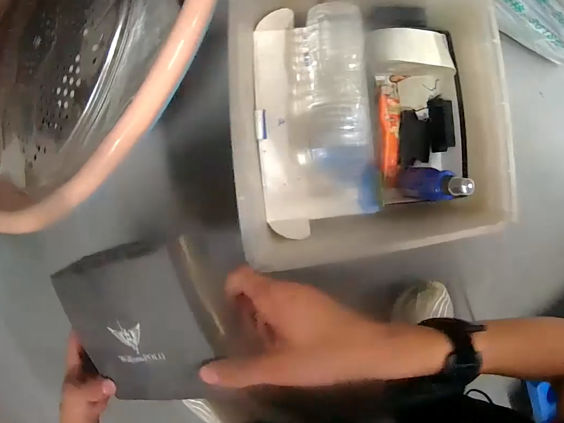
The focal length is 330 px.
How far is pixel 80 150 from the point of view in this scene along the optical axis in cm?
35.4

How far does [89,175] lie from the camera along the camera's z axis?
0.306m

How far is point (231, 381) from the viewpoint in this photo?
0.676 feet

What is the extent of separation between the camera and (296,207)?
0.392 m

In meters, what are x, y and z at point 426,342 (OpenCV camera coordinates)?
(0.099, 0.097, 0.210)

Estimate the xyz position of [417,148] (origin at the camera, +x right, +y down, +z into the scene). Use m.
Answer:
(0.185, -0.088, 0.427)

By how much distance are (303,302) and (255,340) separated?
1.76 inches

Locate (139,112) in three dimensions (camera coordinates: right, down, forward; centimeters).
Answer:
(-14.3, -9.1, 29.4)

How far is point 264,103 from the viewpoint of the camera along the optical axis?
38.1 cm

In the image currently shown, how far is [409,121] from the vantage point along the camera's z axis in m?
0.425

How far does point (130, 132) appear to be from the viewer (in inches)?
11.70

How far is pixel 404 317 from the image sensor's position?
1.611ft

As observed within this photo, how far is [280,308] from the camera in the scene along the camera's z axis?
22.8 cm
